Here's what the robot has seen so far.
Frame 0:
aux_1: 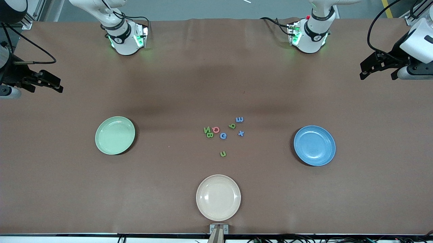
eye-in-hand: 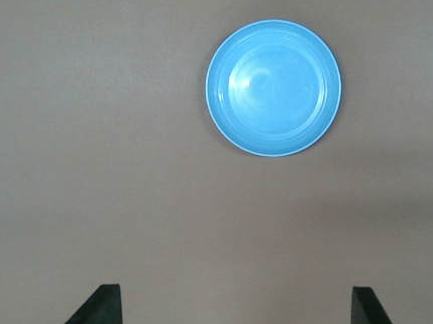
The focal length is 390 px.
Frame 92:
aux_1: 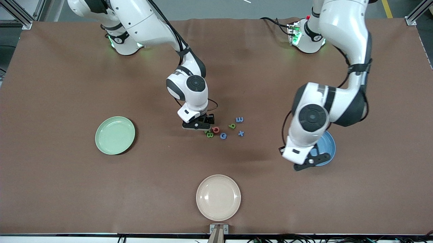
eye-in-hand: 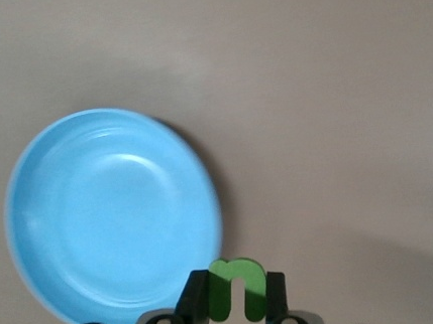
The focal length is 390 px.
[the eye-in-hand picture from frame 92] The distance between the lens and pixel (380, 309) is 31 cm.
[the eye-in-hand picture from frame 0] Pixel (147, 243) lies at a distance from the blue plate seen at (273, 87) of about 33 cm.
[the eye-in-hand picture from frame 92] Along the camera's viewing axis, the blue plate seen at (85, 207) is 38 cm out.
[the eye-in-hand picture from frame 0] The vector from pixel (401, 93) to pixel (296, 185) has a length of 21 cm.
